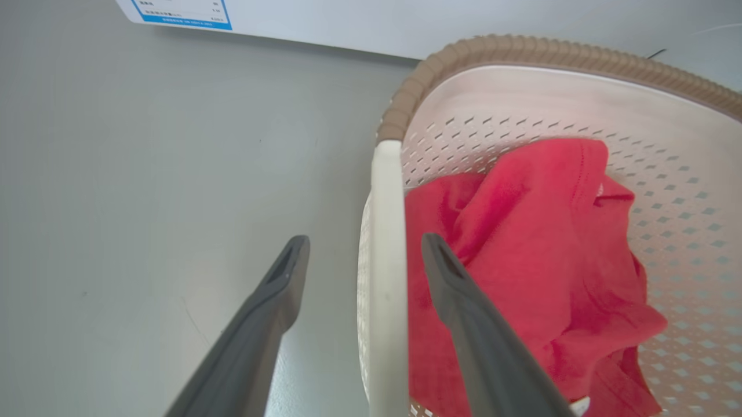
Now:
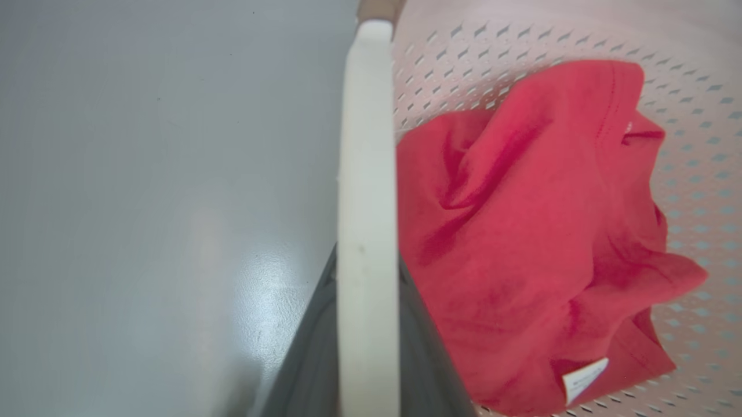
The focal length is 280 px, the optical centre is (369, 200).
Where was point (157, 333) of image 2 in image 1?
[185, 362]
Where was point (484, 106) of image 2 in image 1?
[476, 170]
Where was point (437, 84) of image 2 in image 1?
[436, 154]
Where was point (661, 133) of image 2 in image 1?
[630, 195]
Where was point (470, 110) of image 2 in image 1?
[465, 173]
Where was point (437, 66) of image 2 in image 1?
[435, 143]
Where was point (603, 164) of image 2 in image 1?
[579, 222]
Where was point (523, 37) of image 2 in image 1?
[504, 124]
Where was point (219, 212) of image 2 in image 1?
[247, 254]
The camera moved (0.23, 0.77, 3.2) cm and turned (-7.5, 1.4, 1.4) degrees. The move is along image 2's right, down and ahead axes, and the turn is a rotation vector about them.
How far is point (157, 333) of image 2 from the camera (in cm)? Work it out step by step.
In image 1: (185, 362)
Lens distortion: small
With the camera's turn undone = (185, 362) rotated by (7.5, -1.4, -1.4) degrees = (191, 323)
Parallax in x = 191 - 157 = 34 px
Pixels from centre = 191 - 369 = -178 px
Depth = (focal length * move right - pixels from centre * move ahead) / parallax = (280 * 0.23 - (-178) * 3.2) / 34 = (64.4 - (-569.6)) / 34 = 634 / 34 = 18.6 cm
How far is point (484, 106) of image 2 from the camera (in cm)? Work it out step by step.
In image 1: (476, 170)
Lens distortion: small
With the camera's turn undone = (476, 170) rotated by (7.5, -1.4, -1.4) degrees = (469, 130)
Parallax in y = 130 - 106 = 24 px
Pixels from centre = 130 - 200 = -70 px
Depth = (focal length * move down - pixels from centre * move ahead) / parallax = (280 * 0.77 - (-70) * 3.2) / 24 = (215.6 - (-224)) / 24 = 439.6 / 24 = 18.3 cm
